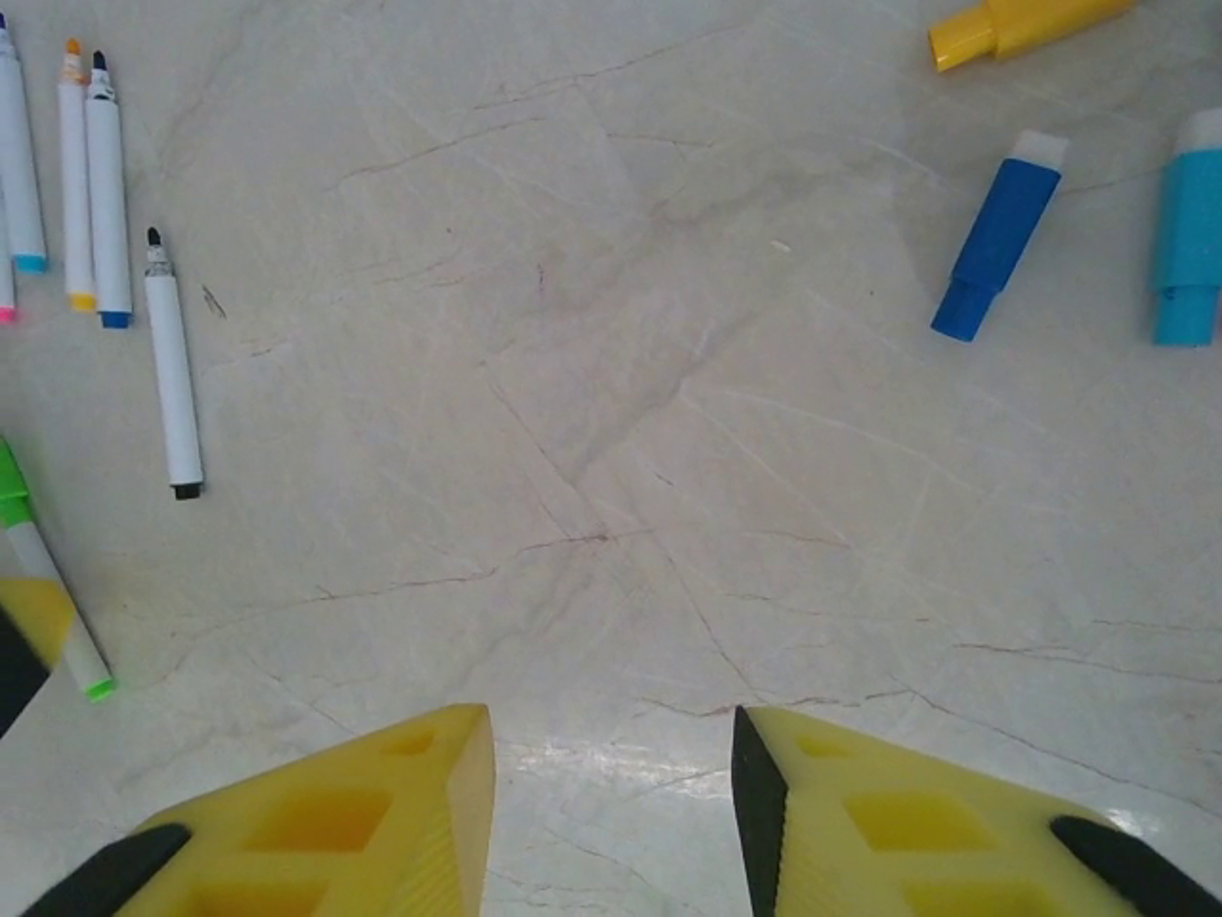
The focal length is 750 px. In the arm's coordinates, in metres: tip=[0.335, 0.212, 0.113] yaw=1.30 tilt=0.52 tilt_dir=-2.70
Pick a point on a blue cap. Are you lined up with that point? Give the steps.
Blue cap: pixel (111, 319)
Going straight down, the gripper lands at: (755, 575)
Gap right in the picture ≈ -0.214 m
Gap up in the picture ≈ 0.075 m
Picture right, in the arm's axes = (cos(yaw), sin(yaw)) = (cos(1.30), sin(1.30)) = (0.267, 0.964)
Picture up, in the arm's axes = (-sin(yaw), cos(yaw)) = (-0.964, 0.267)
Move = gap right × picture right + gap up × picture up = -0.214 × (0.267, 0.964) + 0.075 × (-0.964, 0.267) = (-0.129, -0.186) m
New position = tip + move = (0.335, 0.212) + (-0.129, -0.186) = (0.206, 0.026) m
Length of the move = √((-0.129)² + (-0.186)²) = 0.226 m
Lined up (within 0.02 m)? 0.226 ≥ 0.02, so no
